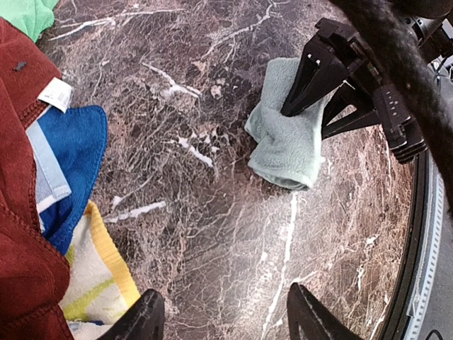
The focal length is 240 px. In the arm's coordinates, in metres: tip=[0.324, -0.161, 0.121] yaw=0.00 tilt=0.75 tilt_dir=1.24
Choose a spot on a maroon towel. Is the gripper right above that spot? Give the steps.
Maroon towel: at (27, 71)
Where the gripper would land: (189, 269)
Gap right in the picture ≈ -0.157 m
Gap up in the picture ≈ 0.153 m
Picture right, in the arm's axes = (cos(yaw), sin(yaw)) = (cos(0.00), sin(0.00)) = (1.000, 0.000)
Picture up, in the arm's axes = (-sin(yaw), cos(yaw)) = (0.000, 1.000)
Move = gap right · picture right + gap up · picture up = -0.157 · (1.000, 0.000) + 0.153 · (0.000, 1.000) = (-0.157, 0.153) m
New position = tip + move = (0.324, -0.161) + (-0.157, 0.153) = (0.167, -0.008) m
Distance to move = √((-0.157)² + 0.153²) = 0.219 m
Lined up (within 0.02 m)? 0.219 ≥ 0.02, so no
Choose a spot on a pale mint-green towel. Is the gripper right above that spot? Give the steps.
Pale mint-green towel: at (285, 159)
Where the gripper would land: (189, 269)
Gap right in the picture ≈ 0.070 m
Gap up in the picture ≈ 0.089 m
Picture right, in the arm's axes = (cos(yaw), sin(yaw)) = (cos(0.00), sin(0.00)) = (1.000, 0.000)
Picture up, in the arm's axes = (-sin(yaw), cos(yaw)) = (0.000, 1.000)
Move = gap right · picture right + gap up · picture up = 0.070 · (1.000, 0.000) + 0.089 · (0.000, 1.000) = (0.070, 0.089) m
New position = tip + move = (0.324, -0.161) + (0.070, 0.089) = (0.394, -0.072) m
Distance to move = √(0.070² + 0.089²) = 0.113 m
Lined up (within 0.02 m)? 0.113 ≥ 0.02, so no
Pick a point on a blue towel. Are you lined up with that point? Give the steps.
Blue towel: at (76, 132)
Where the gripper would land: (189, 269)
Gap right in the picture ≈ -0.105 m
Gap up in the picture ≈ 0.111 m
Picture right, in the arm's axes = (cos(yaw), sin(yaw)) = (cos(0.00), sin(0.00)) = (1.000, 0.000)
Picture up, in the arm's axes = (-sin(yaw), cos(yaw)) = (0.000, 1.000)
Move = gap right · picture right + gap up · picture up = -0.105 · (1.000, 0.000) + 0.111 · (0.000, 1.000) = (-0.105, 0.111) m
New position = tip + move = (0.324, -0.161) + (-0.105, 0.111) = (0.219, -0.050) m
Distance to move = √((-0.105)² + 0.111²) = 0.153 m
Lined up (within 0.02 m)? 0.153 ≥ 0.02, so no
